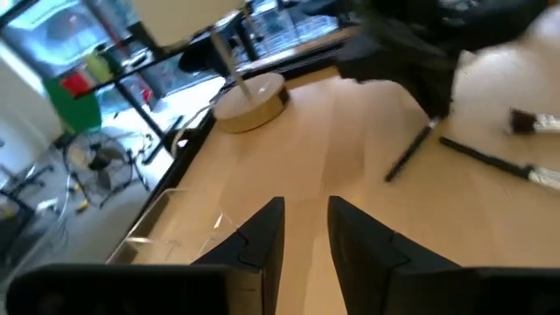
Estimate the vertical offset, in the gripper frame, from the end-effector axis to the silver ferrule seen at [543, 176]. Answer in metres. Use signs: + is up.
-0.029
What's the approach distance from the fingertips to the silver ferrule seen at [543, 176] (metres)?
0.101
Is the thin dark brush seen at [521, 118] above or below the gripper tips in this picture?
Above
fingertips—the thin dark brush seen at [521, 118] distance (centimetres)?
25.3
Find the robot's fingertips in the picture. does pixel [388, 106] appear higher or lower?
Higher
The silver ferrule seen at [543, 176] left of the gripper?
No
